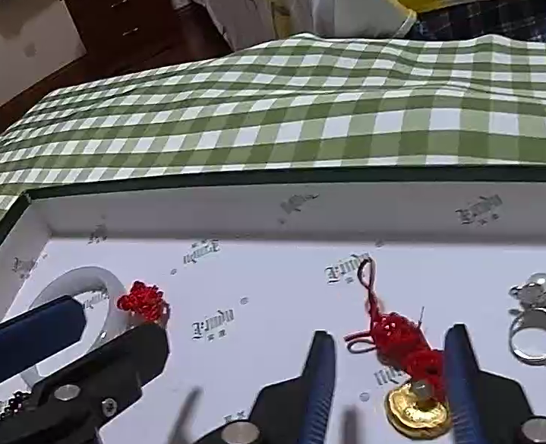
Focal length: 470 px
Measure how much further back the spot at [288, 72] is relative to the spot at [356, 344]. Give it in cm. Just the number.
18.4
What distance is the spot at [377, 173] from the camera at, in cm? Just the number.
17.1
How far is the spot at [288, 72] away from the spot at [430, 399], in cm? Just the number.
27.3
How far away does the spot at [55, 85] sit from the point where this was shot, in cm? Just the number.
219.0
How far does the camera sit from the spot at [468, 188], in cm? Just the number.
15.9
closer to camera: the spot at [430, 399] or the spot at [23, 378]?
spot at [430, 399]
